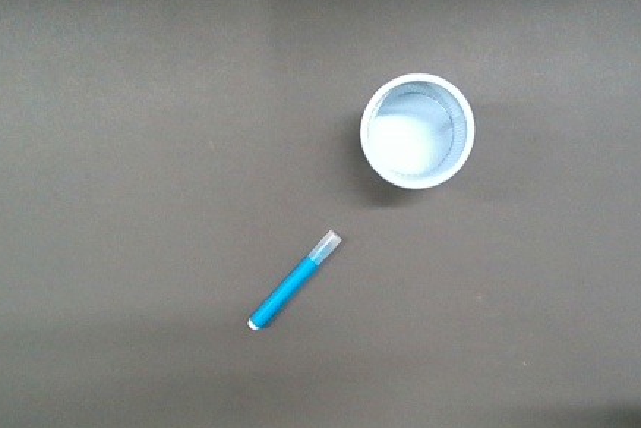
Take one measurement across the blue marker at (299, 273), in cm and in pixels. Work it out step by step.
True size: about 13.0 cm
Endpoints: (251, 328), (335, 234)
Size in pixels = sqrt((335 - 251)^2 + (328 - 234)^2) = 126 px
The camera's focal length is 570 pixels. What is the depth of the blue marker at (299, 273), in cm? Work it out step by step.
Depth = focal length * true size / size in pixels = 570 * 13.0 / 126 = 58.8 cm
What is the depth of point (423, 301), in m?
0.583
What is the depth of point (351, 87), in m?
0.542
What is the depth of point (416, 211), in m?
0.564
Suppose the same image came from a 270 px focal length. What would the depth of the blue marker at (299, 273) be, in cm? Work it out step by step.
Depth = focal length * true size / size in pixels = 270 * 13.0 / 126 = 27.9 cm
